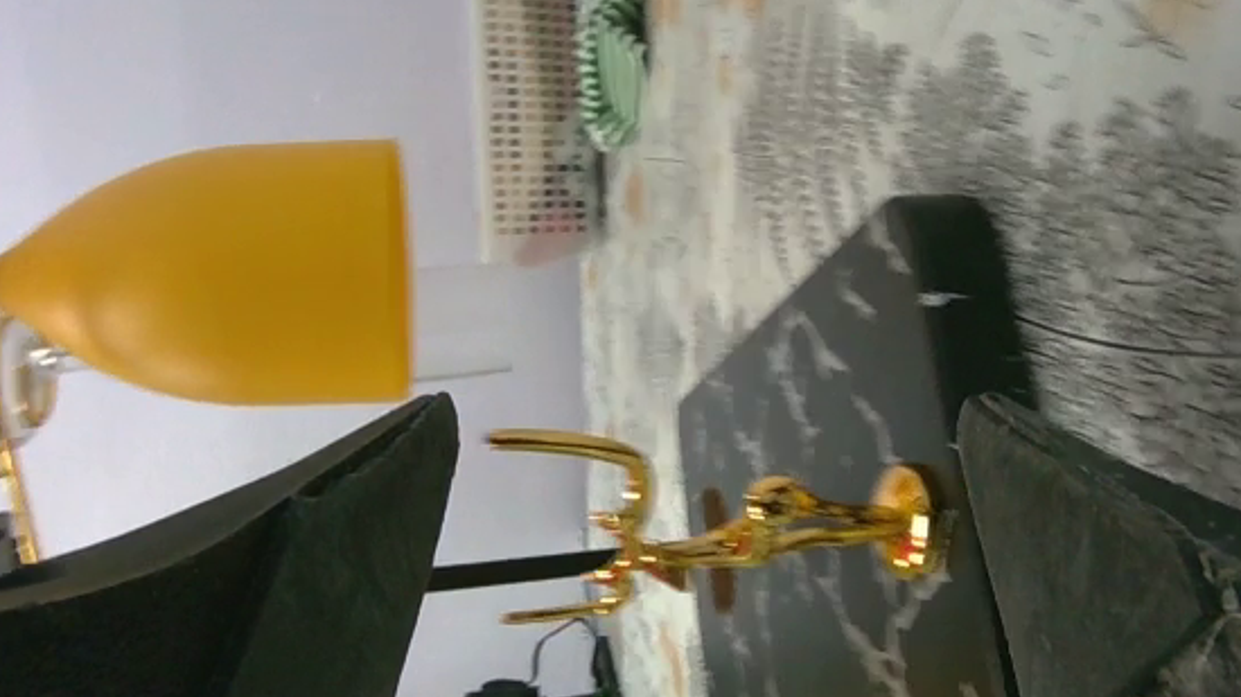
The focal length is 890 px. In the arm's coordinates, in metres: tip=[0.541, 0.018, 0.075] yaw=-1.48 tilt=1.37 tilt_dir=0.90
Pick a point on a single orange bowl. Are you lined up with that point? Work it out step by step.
Single orange bowl: at (235, 274)
Going straight down, the gripper lands at: (1065, 378)
Error right in the image ≈ -0.118 m
Error up in the image ≈ 0.012 m
Image right, in the arm's axes = (cos(yaw), sin(yaw)) = (cos(-1.48), sin(-1.48)) = (0.091, -0.996)
Image up, in the arm's axes = (-sin(yaw), cos(yaw)) = (0.996, 0.091)
Move = error right × image right + error up × image up = -0.118 × (0.091, -0.996) + 0.012 × (0.996, 0.091) = (0.001, 0.119) m
Goal = tip + move = (0.541, 0.018) + (0.001, 0.119) = (0.542, 0.137) m
Distance to move = √(0.001² + 0.119²) = 0.119 m
Lined up (within 0.02 m)? 0.119 ≥ 0.02, so no
